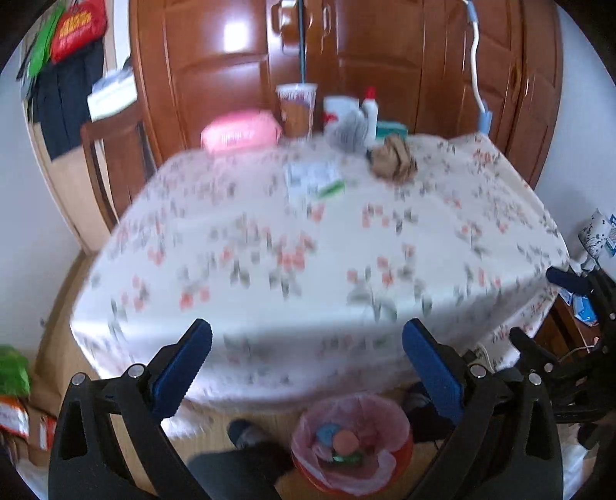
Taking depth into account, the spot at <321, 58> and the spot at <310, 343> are 22.1 inches apart.
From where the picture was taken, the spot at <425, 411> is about 21.6 inches away.
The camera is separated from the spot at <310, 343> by 7.9 inches.
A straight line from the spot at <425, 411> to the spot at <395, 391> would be 7.7 inches long.
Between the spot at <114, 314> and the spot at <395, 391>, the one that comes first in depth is the spot at <114, 314>.
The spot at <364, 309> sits 7.6 inches from the camera.
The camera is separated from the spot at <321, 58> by 15.6 inches.
